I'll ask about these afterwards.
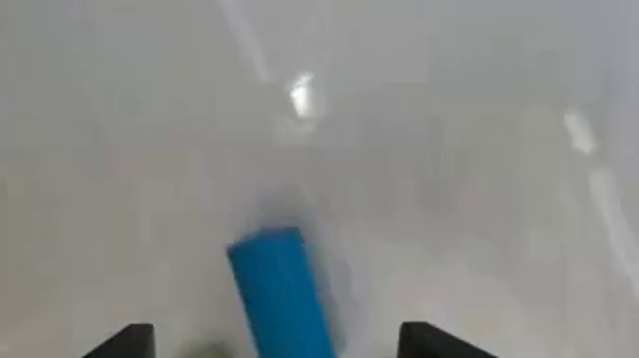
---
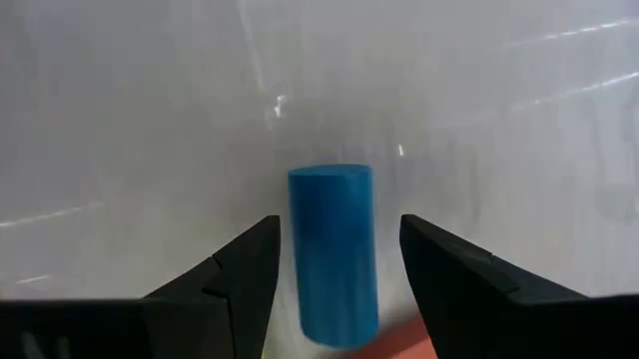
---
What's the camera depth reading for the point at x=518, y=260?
Roughly 5.6 inches
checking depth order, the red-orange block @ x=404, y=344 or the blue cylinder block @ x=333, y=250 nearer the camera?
The blue cylinder block
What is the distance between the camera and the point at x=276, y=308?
Roughly 5.5 inches
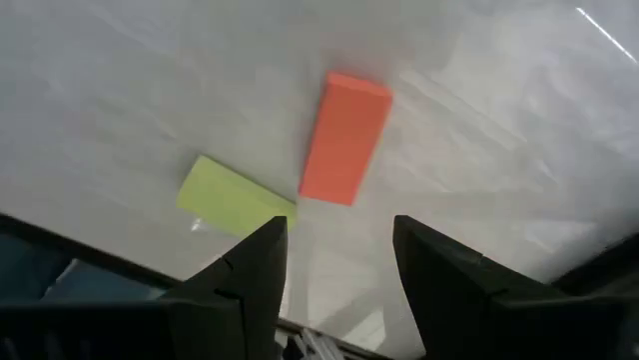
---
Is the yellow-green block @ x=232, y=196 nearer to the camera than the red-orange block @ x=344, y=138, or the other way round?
The red-orange block
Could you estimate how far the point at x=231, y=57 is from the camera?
Roughly 5.7 inches
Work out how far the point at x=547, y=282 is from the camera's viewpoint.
Roughly 9.0 inches
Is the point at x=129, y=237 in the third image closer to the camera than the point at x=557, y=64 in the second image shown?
Nope
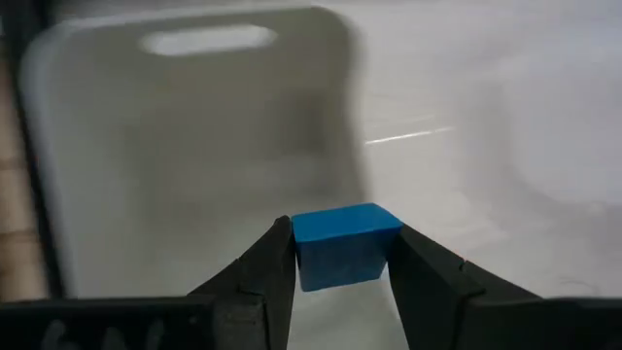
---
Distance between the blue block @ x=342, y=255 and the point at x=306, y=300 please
Roughly 5.5 inches
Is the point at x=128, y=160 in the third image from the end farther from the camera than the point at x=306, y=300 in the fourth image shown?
Nope
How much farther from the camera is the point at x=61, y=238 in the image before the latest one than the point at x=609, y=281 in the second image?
3.0 inches
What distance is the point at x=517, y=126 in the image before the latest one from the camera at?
Roughly 6.3 inches
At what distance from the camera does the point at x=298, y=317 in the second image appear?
Roughly 5.6 inches
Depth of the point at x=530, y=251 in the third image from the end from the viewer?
Roughly 5.6 inches
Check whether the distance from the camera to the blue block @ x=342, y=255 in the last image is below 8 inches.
Yep
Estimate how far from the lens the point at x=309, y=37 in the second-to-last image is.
Roughly 5.5 inches
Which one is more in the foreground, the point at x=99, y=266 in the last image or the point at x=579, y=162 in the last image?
The point at x=99, y=266 in the last image
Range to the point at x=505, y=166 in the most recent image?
Roughly 9.9 inches
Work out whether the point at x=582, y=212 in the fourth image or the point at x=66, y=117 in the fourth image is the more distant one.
The point at x=582, y=212 in the fourth image
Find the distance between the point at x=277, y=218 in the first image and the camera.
Roughly 10.7 inches
